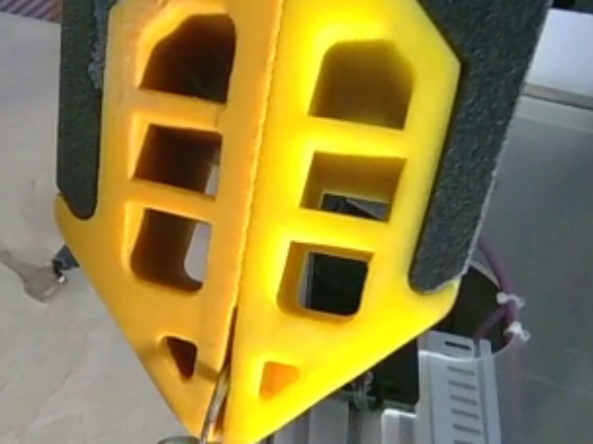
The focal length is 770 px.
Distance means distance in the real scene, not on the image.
From the spot at (539, 229) to the spot at (186, 182) it is fifty-five centimetres.
The camera is separated from the spot at (278, 65) by nine centimetres.
Between the spot at (220, 353) and the spot at (18, 358), the nearer to the camera turns out to be the spot at (220, 353).
Comparing the spot at (539, 229) and the spot at (186, 182), the smaller distance from the camera belongs to the spot at (186, 182).
Measured point to point, the spot at (220, 353) and the spot at (18, 358) are thirty-six centimetres apart.
In this image, the depth of the spot at (427, 135) is roughly nine centimetres.
